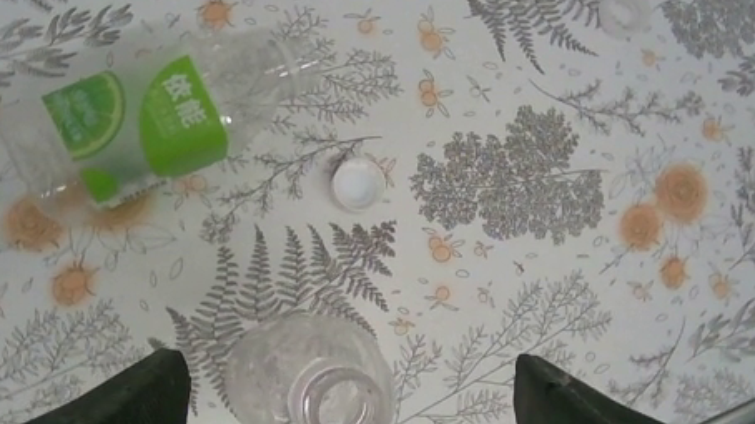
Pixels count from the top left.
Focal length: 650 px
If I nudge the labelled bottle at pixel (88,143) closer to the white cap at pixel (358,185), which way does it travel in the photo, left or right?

right

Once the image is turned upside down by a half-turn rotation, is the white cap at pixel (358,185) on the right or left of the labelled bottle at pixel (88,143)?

left

